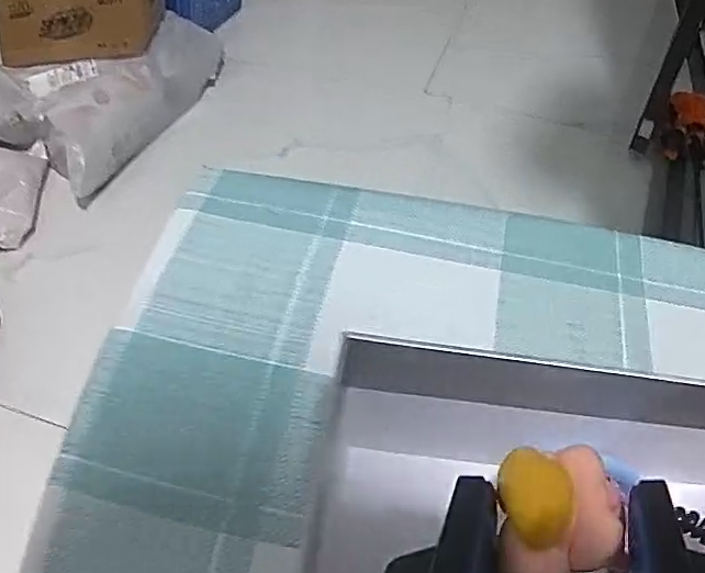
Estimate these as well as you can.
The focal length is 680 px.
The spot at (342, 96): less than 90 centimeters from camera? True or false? False
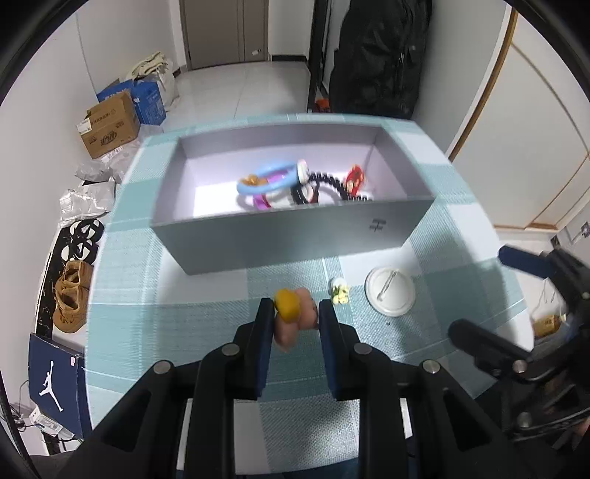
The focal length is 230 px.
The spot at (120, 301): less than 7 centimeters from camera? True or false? False
